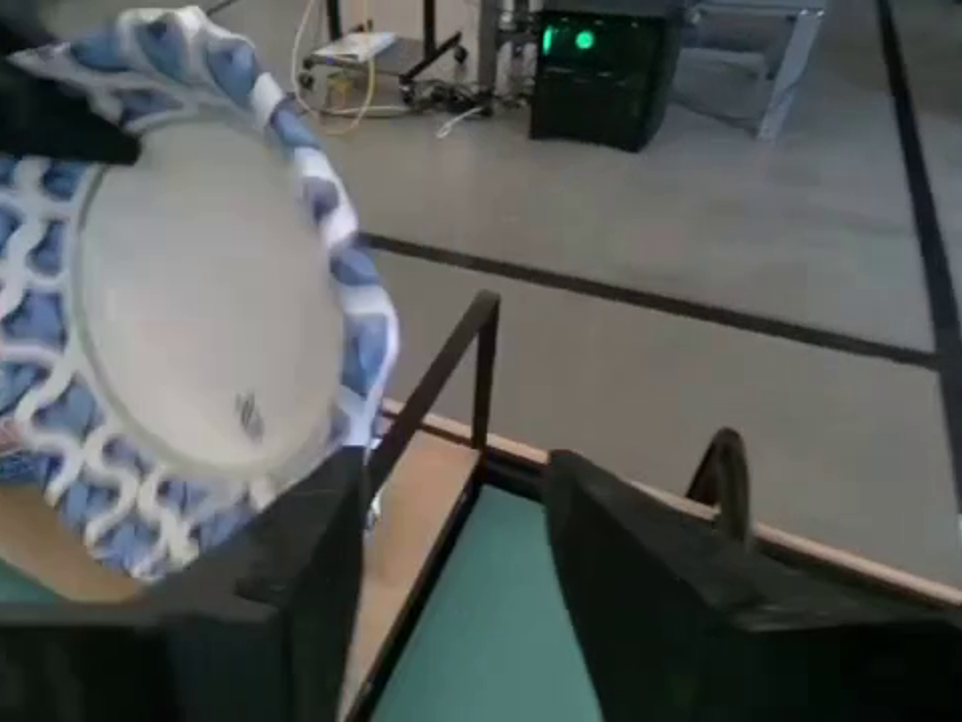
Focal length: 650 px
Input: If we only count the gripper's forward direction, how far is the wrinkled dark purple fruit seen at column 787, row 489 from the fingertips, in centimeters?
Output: The camera can't see the wrinkled dark purple fruit from here.
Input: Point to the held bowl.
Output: column 181, row 323
